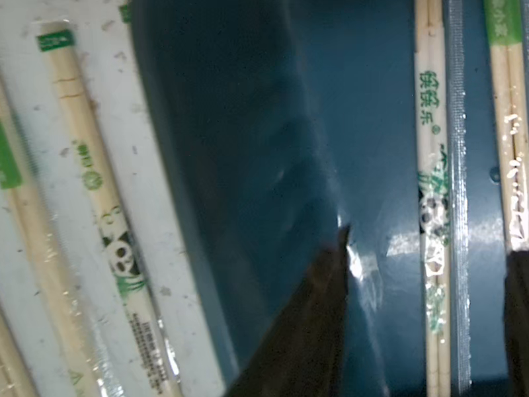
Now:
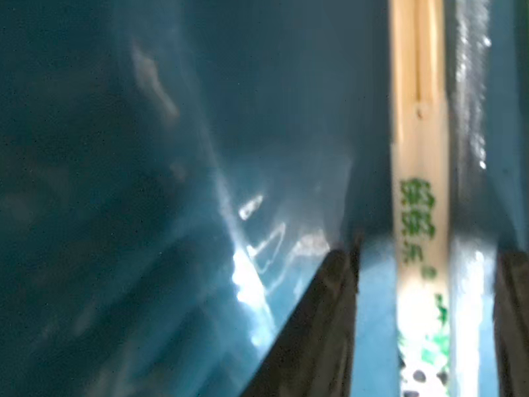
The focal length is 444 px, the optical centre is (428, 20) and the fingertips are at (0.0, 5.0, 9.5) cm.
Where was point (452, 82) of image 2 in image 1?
[446, 15]
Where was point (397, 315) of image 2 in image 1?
[418, 161]
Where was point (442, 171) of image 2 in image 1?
[442, 66]
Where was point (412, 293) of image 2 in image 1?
[427, 143]
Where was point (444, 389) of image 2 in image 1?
[445, 212]
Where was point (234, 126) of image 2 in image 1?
[323, 49]
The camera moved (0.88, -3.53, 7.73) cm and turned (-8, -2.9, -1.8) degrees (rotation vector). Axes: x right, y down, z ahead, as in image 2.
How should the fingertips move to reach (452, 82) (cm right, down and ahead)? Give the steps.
In image 1: (446, 15)
Lens distortion: small
Corrected for the turn = (446, 15) rotated by (8, 2.9, 1.8) degrees = (470, -47)
Shift in y = -47 - 82 = -129 px
Pixels from centre = -47 - 20 = -67 px
Depth = (focal length * move down - pixels from centre * move ahead) / shift = (444 * (-3.53) - (-67) * 7.73) / (-129) = (-1567.32 - (-517.91)) / (-129) = -1049.41 / (-129) = 8.1 cm
Right of the camera = (x - centre x) * depth / focal length = (452 - 428) * 8.1 / 444 = 0.4 cm
Down from the camera = (y - centre y) * depth / focal length = (82 - 20) * 8.1 / 444 = 1.1 cm
Offset = (right, down, depth) - fingertips = (0.4, 1.1, 8.1) - (0.0, 5.0, 9.5) = (0.4, -3.9, -1.4) cm
Between the fingers? no
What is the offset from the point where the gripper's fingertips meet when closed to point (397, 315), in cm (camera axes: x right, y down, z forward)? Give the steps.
In image 1: (418, 161)
Lens distortion: small
Corrected for the turn = (418, 161) rotated by (8, 2.9, 1.8) degrees = (437, 95)
Shift in y = 95 - 315 = -220 px
Pixels from centre = 95 - 20 = 75 px
Depth = (focal length * move down - pixels from centre * move ahead) / shift = (444 * (-3.53) - 75 * 7.73) / (-220) = (-1567.32 - 579.75) / (-220) = -2147.07 / (-220) = 9.8 cm
Right of the camera ≈ -0.7 cm
Down from the camera ≈ 6.1 cm
Offset = (right, down, depth) - fingertips = (-0.7, 6.1, 9.8) - (0.0, 5.0, 9.5) = (-0.7, 1.1, 0.3) cm
Between the fingers? maybe
